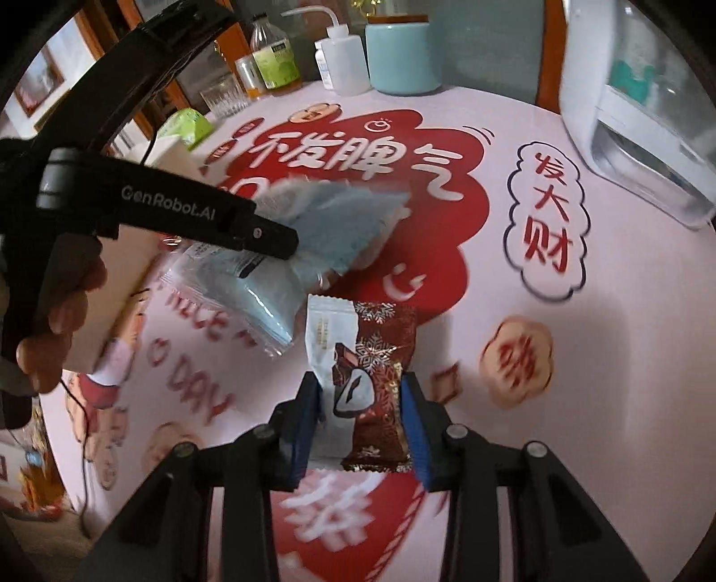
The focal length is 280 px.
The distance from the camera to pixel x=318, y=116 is 31.6 centimetres.
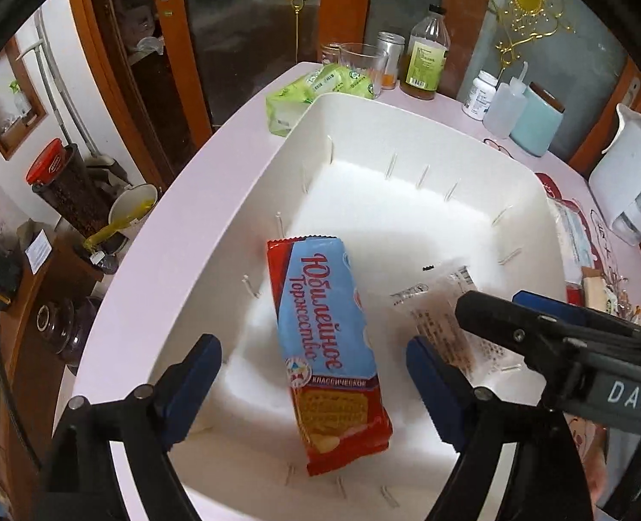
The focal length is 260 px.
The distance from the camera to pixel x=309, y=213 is 25.3 centimetres.
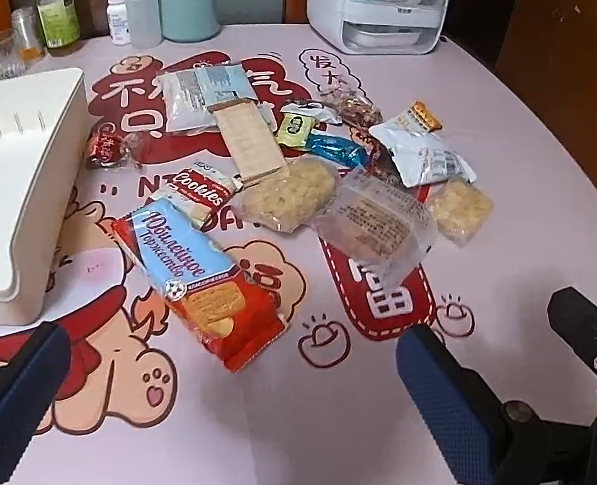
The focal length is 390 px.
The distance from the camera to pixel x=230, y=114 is 44.3 centimetres.
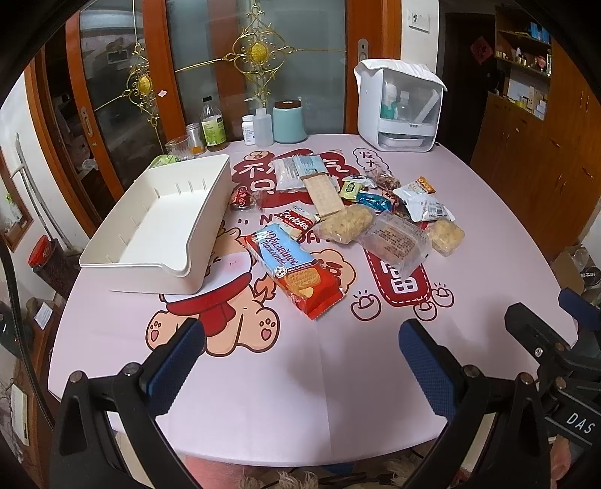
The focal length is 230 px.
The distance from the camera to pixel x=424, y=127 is 57.2 centimetres.
